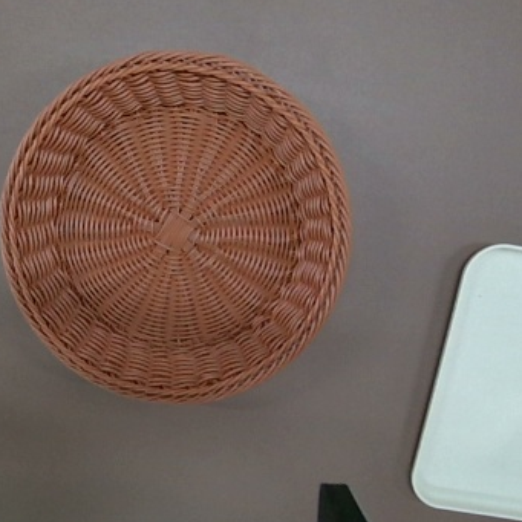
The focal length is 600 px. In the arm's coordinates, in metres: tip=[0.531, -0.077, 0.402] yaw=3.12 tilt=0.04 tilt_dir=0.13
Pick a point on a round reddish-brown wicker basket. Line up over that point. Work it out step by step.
Round reddish-brown wicker basket: pixel (176, 221)
Where the gripper would land: (194, 286)
Error right in the picture ≈ -0.014 m
Error up in the picture ≈ 0.060 m
Picture right, in the arm's axes = (cos(yaw), sin(yaw)) = (cos(3.12), sin(3.12)) = (-1.000, 0.022)
Picture up, in the arm's axes = (-sin(yaw), cos(yaw)) = (-0.022, -1.000)
Move = error right × picture right + error up × picture up = -0.014 × (-1.000, 0.022) + 0.060 × (-0.022, -1.000) = (0.013, -0.060) m
Goal = tip + move = (0.531, -0.077) + (0.013, -0.060) = (0.544, -0.137) m
Length of the move = √(0.013² + (-0.060)²) = 0.061 m
Lined up before the move (within 0.02 m)? 0.061 ≥ 0.02, so no
